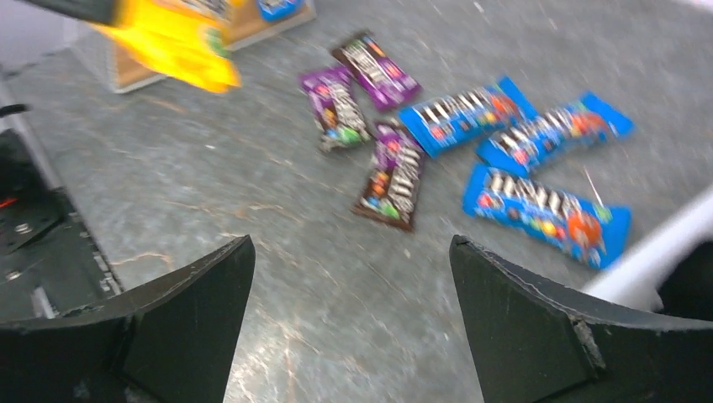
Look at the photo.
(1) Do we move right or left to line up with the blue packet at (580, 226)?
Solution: right
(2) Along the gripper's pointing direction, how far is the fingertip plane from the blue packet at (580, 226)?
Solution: around 97mm
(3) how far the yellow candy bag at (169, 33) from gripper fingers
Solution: around 114mm
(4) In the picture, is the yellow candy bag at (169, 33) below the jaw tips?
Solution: no
